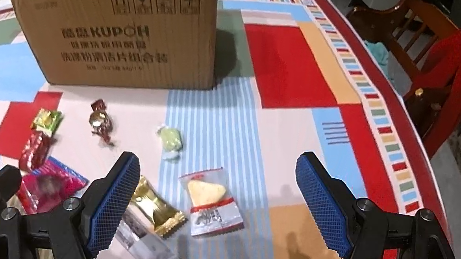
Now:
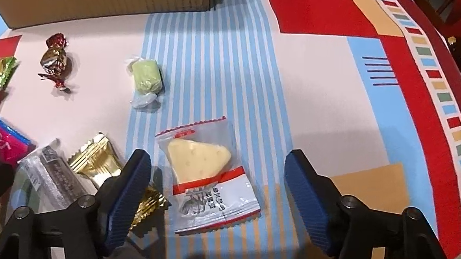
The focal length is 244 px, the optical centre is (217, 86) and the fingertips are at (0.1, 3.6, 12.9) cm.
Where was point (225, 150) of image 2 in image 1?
[222, 187]
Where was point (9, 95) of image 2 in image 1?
[58, 141]
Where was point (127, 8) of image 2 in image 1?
[152, 85]
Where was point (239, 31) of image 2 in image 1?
[233, 107]
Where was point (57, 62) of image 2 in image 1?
[104, 124]
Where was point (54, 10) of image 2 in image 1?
[93, 78]
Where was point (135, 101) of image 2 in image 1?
[164, 155]
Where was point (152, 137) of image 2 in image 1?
[176, 178]
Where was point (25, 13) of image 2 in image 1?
[67, 76]
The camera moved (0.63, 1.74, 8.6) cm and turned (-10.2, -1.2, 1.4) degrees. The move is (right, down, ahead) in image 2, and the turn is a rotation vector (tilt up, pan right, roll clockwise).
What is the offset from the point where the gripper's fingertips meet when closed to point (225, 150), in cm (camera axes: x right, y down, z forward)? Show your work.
Same point in image 1: (222, 187)
Lens distortion: too large to triangulate
Depth ~ 12.5 cm
Right of the camera = (x - centre x) * depth / focal length = (225 - 217) * 12.5 / 244 = 0.4 cm
Down from the camera = (y - centre y) * depth / focal length = (150 - 86) * 12.5 / 244 = 3.3 cm
Offset = (right, down, depth) - fingertips = (0.4, 3.3, 12.5) - (0.1, 3.6, 12.9) = (0.3, -0.3, -0.4) cm
Between the fingers? yes
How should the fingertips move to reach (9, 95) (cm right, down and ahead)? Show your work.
Same point in image 1: (58, 141)
Lens distortion: too large to triangulate
Depth ~ 15.2 cm
Right of the camera ~ -18.0 cm
Down from the camera ~ 0.7 cm
Offset = (right, down, depth) - fingertips = (-18.0, 0.7, 15.2) - (0.1, 3.6, 12.9) = (-18.1, -2.9, 2.3) cm
Between the fingers? no
